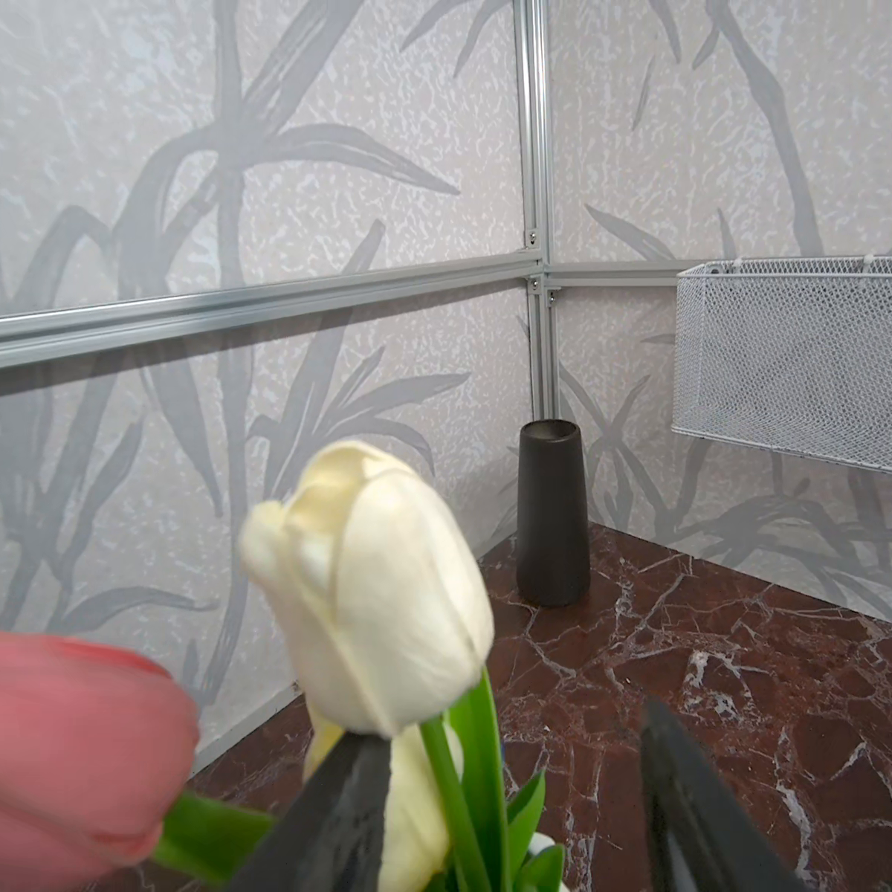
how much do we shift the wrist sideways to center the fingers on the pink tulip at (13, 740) Should be 7.7 centimetres to the left.
